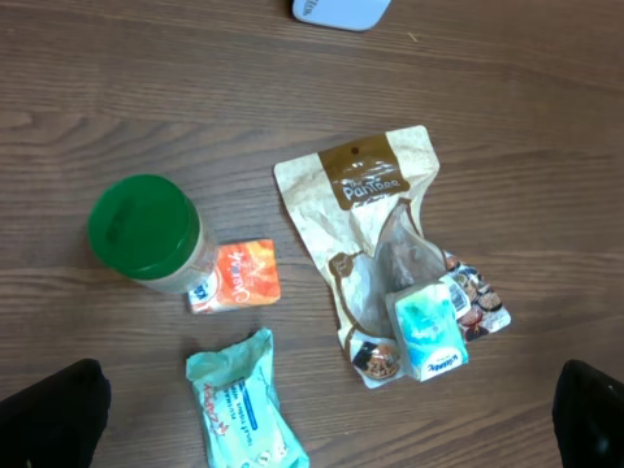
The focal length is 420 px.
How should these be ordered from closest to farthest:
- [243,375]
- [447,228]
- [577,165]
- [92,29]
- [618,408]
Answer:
[618,408]
[243,375]
[92,29]
[447,228]
[577,165]

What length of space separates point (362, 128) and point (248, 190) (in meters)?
0.13

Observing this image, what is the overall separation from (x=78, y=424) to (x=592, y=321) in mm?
559

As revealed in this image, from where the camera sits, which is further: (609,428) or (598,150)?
(598,150)

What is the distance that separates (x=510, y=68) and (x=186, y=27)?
1.190ft

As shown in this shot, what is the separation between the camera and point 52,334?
32.1cm

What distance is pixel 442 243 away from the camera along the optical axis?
17.23 inches

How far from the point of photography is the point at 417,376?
35.1 centimetres

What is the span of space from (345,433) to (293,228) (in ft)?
0.64

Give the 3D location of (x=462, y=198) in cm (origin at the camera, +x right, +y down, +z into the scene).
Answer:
(16.0, -3.8, 45.1)

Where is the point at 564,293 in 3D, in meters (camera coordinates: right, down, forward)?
(0.292, 0.068, 0.483)

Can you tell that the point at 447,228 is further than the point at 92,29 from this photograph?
Yes

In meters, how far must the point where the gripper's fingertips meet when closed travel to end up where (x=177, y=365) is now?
0.28

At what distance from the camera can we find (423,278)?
378mm

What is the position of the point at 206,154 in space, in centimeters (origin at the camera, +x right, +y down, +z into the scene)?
(-9.3, -7.0, 37.2)

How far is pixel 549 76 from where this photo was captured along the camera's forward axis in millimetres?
508

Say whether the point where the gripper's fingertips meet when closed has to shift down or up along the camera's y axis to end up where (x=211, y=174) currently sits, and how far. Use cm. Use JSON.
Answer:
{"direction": "up", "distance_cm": 8.6}

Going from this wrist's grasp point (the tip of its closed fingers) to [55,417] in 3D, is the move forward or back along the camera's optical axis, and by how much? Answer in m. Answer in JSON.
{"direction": "back", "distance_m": 0.020}

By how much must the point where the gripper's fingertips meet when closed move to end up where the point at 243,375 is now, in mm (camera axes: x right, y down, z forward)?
(-53, 77, 237)

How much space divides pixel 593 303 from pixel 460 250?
195mm

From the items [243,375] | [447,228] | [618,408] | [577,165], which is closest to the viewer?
[618,408]

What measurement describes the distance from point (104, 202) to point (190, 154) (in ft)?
0.37

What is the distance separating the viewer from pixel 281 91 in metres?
0.40

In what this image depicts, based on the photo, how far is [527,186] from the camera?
0.48 meters

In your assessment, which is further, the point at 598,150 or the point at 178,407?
the point at 598,150

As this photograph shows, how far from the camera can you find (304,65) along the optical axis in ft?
1.34

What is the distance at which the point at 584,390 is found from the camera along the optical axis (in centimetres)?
8.3
